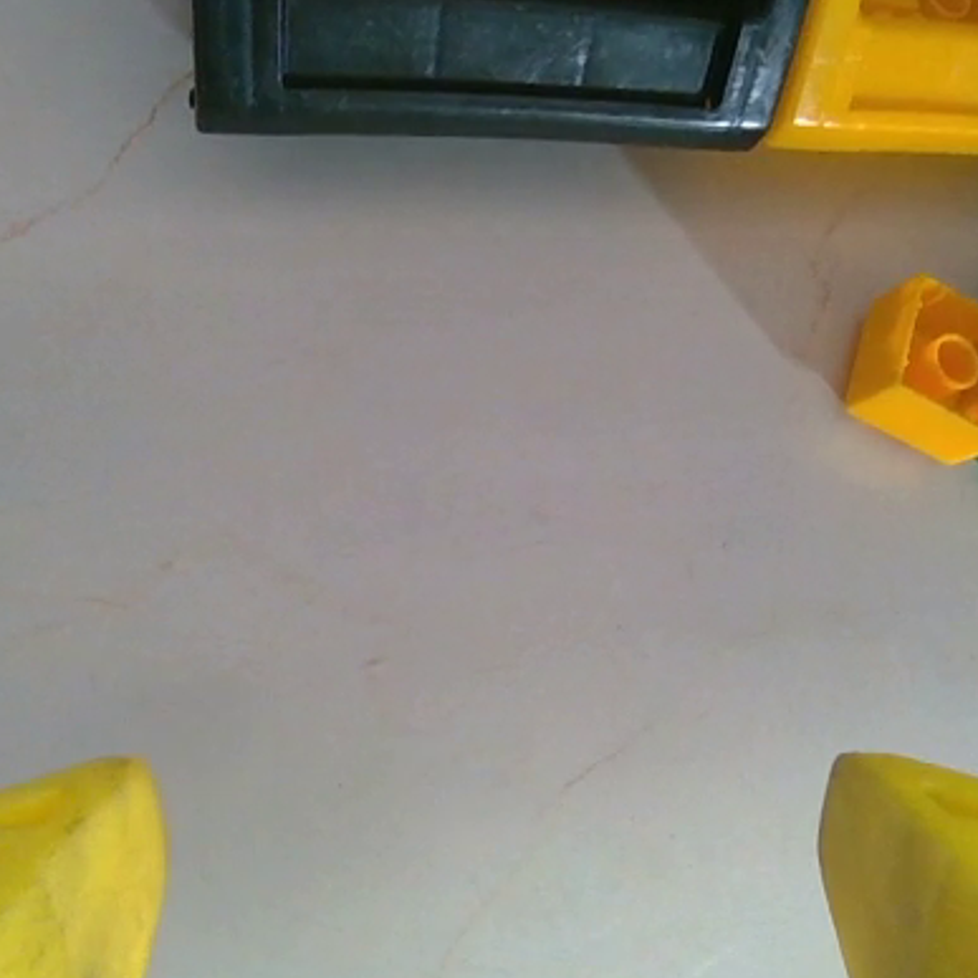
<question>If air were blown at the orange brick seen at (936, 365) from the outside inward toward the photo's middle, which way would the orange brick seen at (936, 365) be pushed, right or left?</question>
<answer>left</answer>
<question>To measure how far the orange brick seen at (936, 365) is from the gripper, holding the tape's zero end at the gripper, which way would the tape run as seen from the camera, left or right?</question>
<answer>right</answer>
